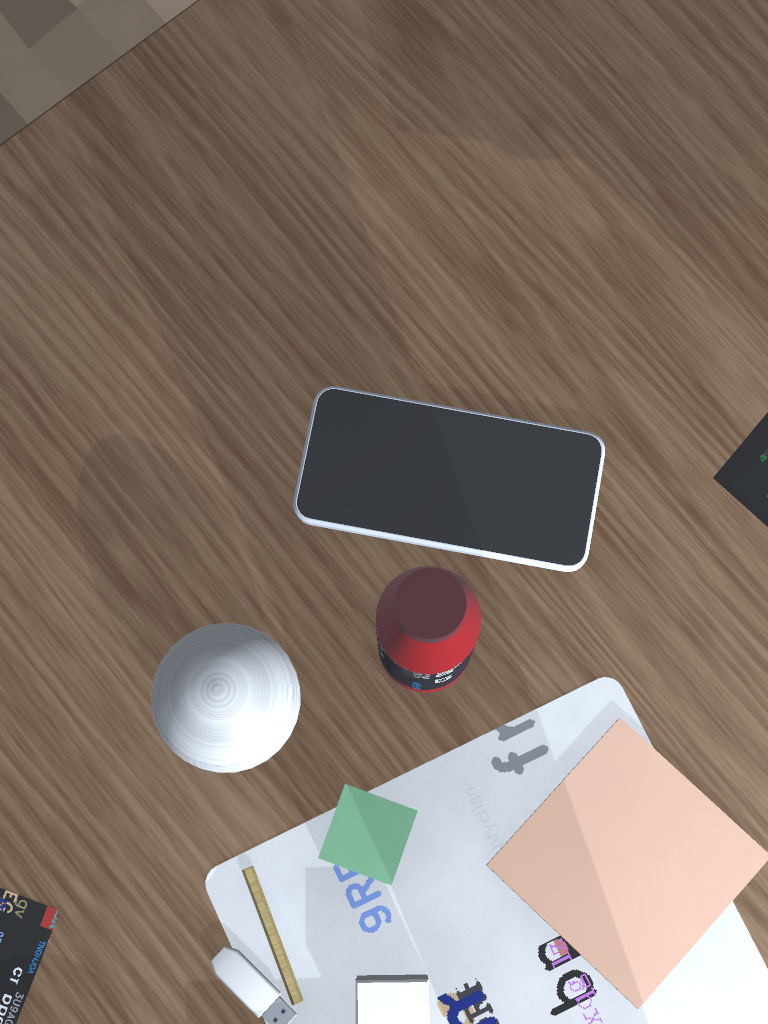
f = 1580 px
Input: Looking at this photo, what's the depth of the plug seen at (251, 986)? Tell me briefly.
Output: Depth: 746mm.
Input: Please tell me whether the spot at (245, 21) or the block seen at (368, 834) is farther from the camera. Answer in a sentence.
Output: The spot at (245, 21) sits farther back.
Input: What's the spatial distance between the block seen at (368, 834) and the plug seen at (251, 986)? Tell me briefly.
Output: Roughly 94mm.
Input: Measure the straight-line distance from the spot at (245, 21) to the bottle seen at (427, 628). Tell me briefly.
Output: Around 391mm.
